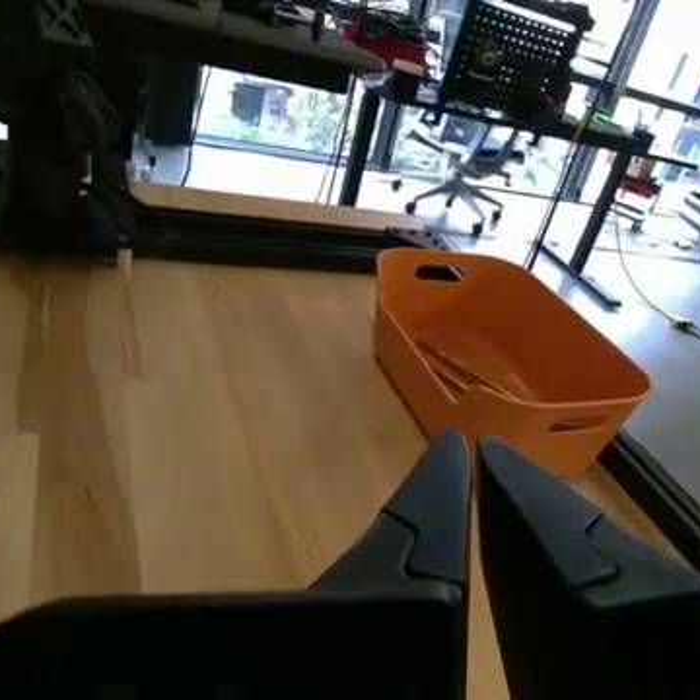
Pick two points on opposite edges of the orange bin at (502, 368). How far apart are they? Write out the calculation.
Actual size ≈ 19.7 cm
Edges: (376, 319), (639, 402)
Size in pixels = √((639 − 376)² + (402 − 319)²) = 276 px
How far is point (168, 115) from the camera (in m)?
3.02
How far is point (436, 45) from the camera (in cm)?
272.0
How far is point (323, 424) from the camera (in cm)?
42.1
